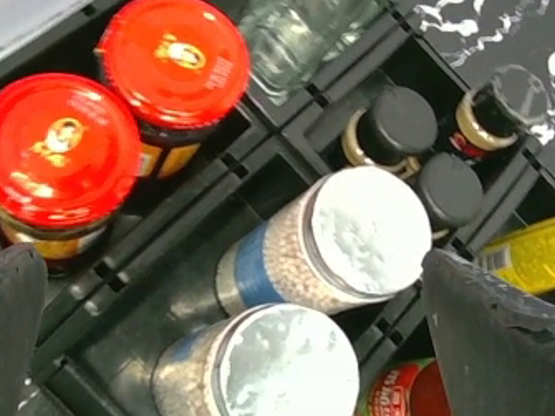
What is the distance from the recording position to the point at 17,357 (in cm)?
12.7

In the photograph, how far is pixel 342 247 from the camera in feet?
0.89

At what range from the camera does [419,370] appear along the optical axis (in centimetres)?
34.3

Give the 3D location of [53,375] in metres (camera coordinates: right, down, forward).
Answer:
(-0.113, 0.084, 0.323)

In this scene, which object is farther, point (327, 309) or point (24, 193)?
point (327, 309)

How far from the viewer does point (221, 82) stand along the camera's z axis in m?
0.29

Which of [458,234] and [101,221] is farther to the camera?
[458,234]

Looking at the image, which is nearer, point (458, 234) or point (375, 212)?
point (375, 212)

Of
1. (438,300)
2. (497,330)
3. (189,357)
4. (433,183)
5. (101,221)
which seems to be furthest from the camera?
(433,183)

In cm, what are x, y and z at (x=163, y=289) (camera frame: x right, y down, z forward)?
(-6.9, 4.9, 39.0)

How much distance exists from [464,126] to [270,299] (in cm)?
17.4

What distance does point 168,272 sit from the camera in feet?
1.29

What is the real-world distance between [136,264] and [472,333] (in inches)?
8.59

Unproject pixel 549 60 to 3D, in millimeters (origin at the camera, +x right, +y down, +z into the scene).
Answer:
(234, -127, 561)

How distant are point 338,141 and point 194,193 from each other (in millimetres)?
106

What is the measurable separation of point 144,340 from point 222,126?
0.437 ft

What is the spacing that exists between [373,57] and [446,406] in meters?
0.20

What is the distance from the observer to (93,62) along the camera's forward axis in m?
0.37

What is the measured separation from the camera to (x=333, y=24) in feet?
1.18

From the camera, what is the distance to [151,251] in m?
0.32

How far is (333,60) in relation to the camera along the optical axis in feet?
1.25

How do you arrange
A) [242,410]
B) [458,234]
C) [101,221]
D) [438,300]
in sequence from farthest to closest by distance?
1. [458,234]
2. [101,221]
3. [242,410]
4. [438,300]

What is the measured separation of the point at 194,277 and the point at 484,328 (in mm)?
297
